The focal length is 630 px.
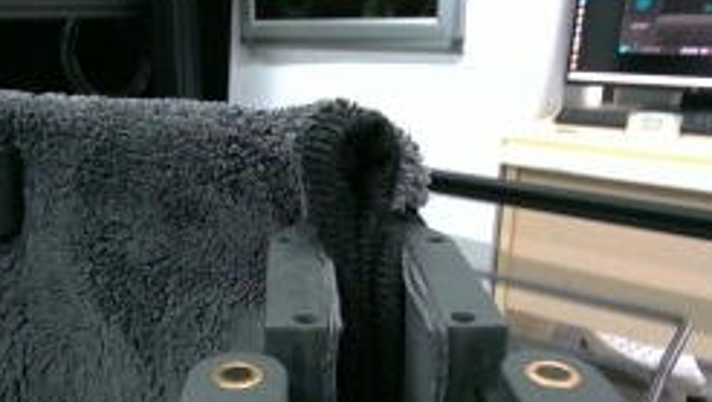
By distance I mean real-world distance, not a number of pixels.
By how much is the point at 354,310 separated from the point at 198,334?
5.4 cm

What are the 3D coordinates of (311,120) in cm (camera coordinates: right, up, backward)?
(-0.8, 1.4, -11.1)

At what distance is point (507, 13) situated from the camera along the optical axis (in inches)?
54.90

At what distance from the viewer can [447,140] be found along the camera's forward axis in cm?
148.7

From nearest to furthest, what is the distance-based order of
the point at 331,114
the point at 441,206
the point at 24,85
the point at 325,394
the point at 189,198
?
the point at 325,394, the point at 331,114, the point at 189,198, the point at 24,85, the point at 441,206

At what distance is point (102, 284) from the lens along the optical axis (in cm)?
15.6

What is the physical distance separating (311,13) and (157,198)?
150.8cm

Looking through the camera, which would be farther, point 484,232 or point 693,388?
point 693,388

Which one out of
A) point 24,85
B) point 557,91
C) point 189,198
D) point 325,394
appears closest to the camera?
point 325,394

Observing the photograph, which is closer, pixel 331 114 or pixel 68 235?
pixel 331 114

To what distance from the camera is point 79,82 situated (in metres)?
1.446

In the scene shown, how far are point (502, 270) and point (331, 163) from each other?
1467mm

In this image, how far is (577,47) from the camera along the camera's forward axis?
1701mm

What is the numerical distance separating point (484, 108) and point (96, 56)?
36.17 inches

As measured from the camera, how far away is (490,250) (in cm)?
149.0

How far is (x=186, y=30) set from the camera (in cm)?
147.7

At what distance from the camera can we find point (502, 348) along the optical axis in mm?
79

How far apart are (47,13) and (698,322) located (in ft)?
4.850

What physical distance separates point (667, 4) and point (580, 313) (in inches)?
29.74

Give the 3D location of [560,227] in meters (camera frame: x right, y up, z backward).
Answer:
(0.446, -0.060, -1.430)

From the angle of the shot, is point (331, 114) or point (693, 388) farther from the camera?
point (693, 388)

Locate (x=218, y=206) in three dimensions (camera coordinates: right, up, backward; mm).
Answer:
(-30, -1, -136)

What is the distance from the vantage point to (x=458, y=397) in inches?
3.13
